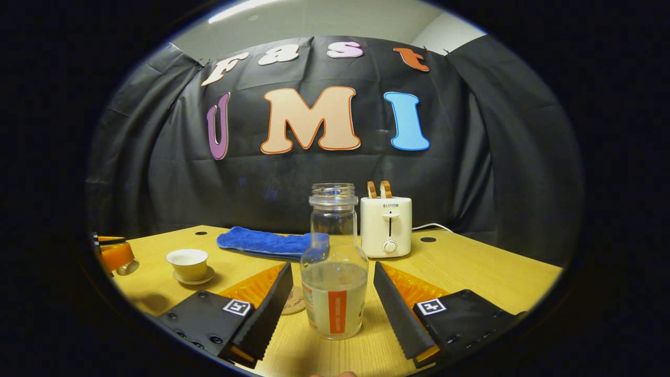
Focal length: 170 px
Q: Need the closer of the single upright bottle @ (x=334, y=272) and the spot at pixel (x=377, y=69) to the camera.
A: The single upright bottle @ (x=334, y=272)
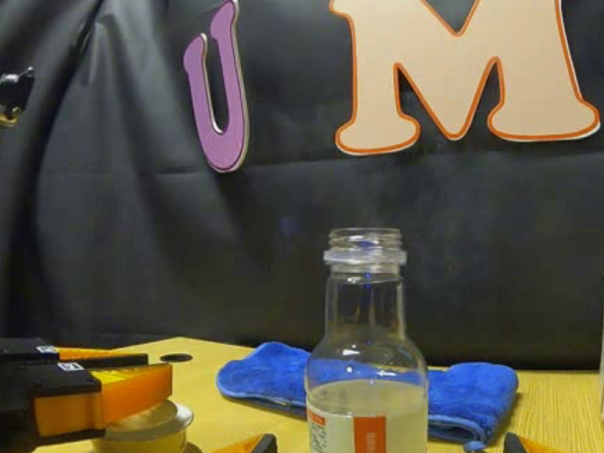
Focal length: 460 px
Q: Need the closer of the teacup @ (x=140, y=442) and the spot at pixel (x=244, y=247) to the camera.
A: The teacup @ (x=140, y=442)
